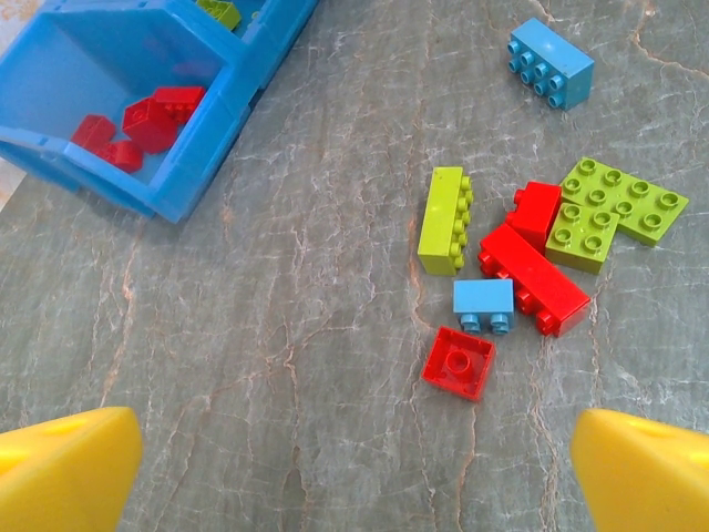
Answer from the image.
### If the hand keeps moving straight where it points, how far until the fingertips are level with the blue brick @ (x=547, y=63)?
About 253mm

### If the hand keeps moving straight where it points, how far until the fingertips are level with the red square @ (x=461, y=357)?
About 130mm

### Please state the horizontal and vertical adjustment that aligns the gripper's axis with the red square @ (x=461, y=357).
60mm to the right / 80mm down

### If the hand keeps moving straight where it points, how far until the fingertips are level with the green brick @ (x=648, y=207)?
About 173mm

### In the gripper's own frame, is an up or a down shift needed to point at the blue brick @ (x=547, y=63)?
Up

